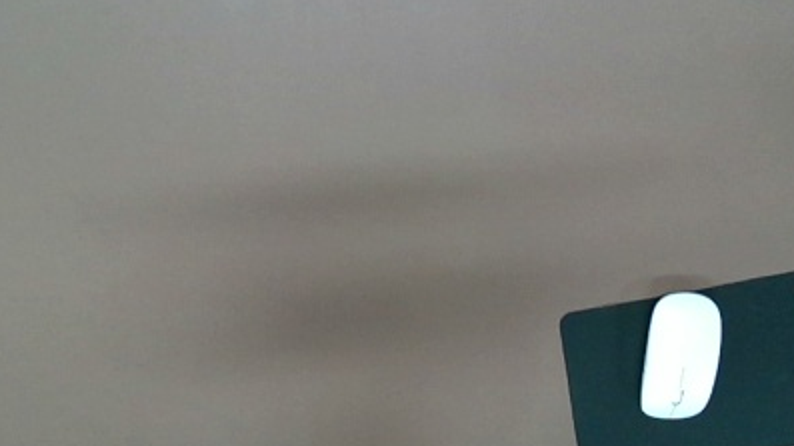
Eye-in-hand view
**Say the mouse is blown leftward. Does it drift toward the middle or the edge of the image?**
the middle

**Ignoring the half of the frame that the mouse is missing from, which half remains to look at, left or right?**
right

